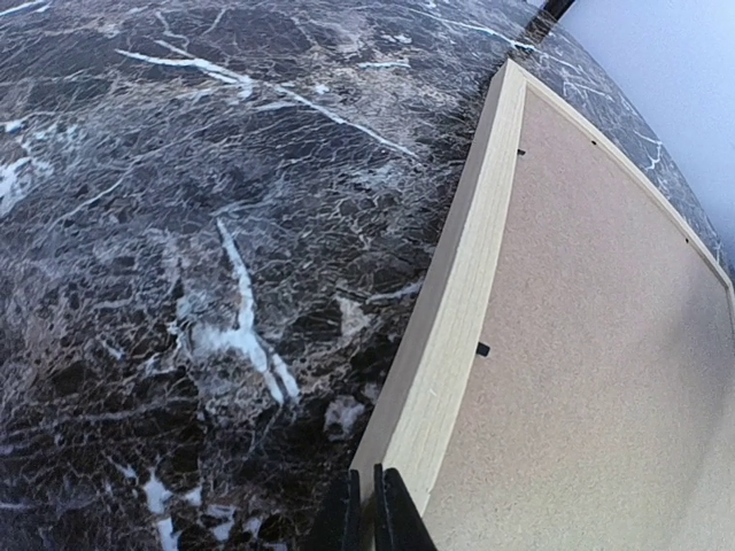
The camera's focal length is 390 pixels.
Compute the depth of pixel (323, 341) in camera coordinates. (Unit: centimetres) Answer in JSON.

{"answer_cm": 13.6}

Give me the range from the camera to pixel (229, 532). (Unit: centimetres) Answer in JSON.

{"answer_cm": 9.8}

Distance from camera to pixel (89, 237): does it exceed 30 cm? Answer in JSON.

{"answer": false}

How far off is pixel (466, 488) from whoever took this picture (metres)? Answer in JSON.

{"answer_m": 0.120}

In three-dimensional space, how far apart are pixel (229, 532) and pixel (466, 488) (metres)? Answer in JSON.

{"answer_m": 0.080}

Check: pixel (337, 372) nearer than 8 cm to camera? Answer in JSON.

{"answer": false}

